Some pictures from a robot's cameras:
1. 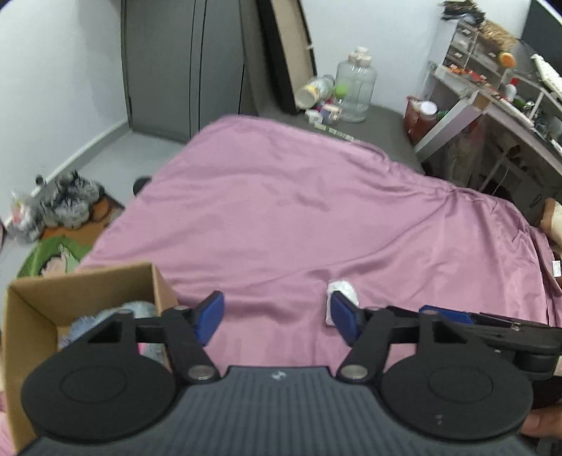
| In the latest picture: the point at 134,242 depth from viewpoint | 295 mm |
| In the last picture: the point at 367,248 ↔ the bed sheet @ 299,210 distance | 108 mm |
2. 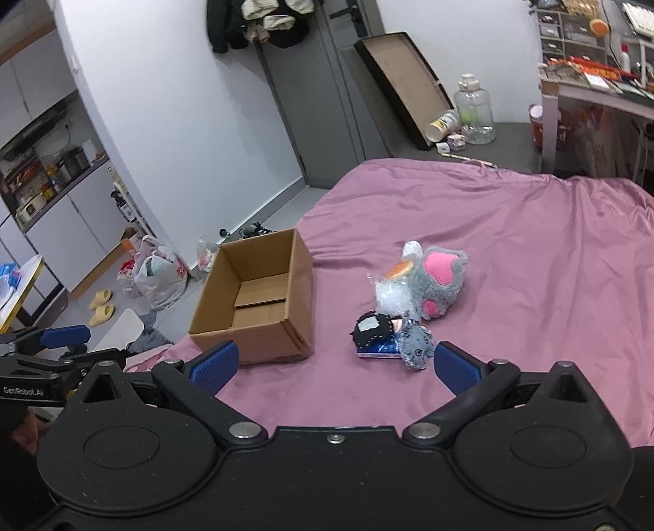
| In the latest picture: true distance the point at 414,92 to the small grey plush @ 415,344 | 929 mm |
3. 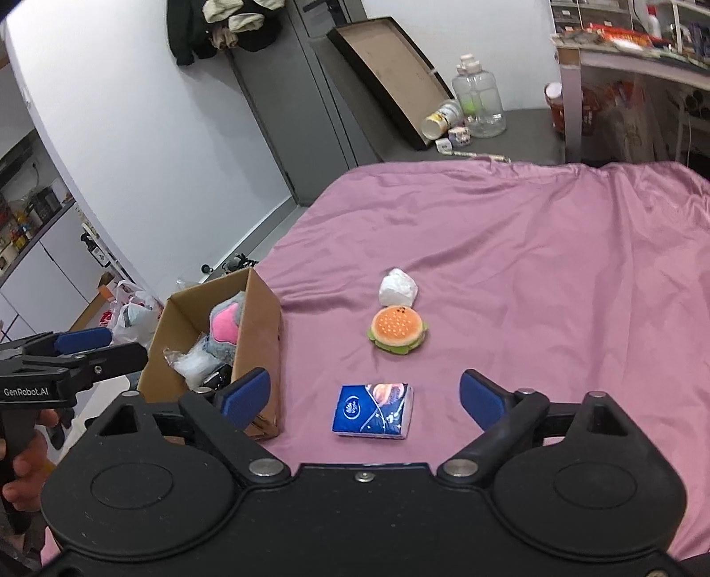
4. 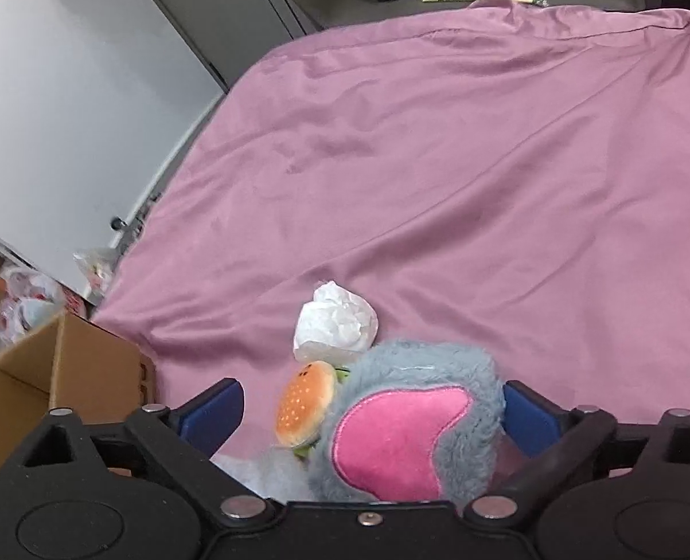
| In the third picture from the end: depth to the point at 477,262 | 456 mm |
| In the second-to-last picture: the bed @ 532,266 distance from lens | 376 mm |
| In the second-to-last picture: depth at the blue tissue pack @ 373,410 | 301 mm |
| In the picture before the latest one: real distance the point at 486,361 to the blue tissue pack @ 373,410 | 120 mm |
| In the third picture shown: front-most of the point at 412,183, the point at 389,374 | The point at 389,374 |
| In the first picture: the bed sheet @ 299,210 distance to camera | 367 mm |
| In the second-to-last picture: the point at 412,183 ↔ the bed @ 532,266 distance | 306 mm |
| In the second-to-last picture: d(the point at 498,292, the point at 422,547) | 366 mm |
